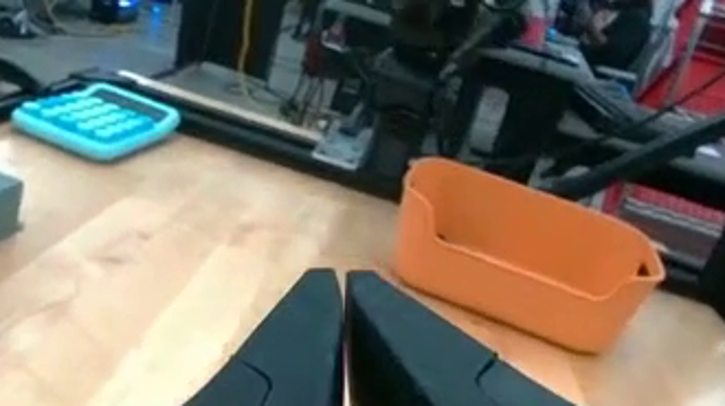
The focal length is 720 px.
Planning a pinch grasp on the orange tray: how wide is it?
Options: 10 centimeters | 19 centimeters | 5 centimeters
19 centimeters
